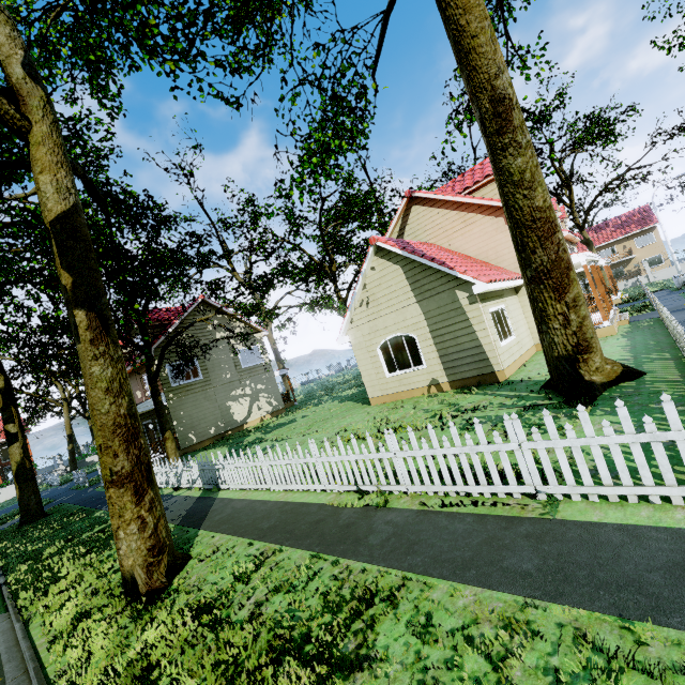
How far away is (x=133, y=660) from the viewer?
12.8 ft

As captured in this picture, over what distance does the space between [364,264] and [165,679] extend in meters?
12.8

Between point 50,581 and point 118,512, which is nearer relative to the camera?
point 118,512

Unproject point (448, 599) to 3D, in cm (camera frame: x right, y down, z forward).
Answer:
(103, 249, 331)

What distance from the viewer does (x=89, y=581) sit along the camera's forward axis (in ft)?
21.5

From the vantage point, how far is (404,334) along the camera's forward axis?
45.2ft

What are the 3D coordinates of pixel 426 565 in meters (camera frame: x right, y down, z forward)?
(0.95, 2.52, 3.87)

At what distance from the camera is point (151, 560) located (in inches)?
213

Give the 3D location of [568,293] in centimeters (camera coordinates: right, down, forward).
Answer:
(496, -107, 751)

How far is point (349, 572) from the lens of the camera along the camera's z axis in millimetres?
4223

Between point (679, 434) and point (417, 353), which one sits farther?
point (417, 353)

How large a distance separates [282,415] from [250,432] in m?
3.60

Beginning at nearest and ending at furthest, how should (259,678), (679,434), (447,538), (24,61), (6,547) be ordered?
1. (259,678)
2. (679,434)
3. (447,538)
4. (24,61)
5. (6,547)

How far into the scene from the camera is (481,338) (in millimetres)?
11906

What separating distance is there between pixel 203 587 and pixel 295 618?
81.1 inches

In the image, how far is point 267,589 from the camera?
4.45 metres

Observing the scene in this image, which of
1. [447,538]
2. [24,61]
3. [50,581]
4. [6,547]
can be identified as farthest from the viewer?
[6,547]

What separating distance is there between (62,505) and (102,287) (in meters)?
17.2

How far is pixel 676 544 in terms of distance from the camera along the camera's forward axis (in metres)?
3.10

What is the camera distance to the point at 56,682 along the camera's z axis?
4133mm

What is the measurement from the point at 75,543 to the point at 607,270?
36.0m

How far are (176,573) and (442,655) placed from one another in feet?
15.6
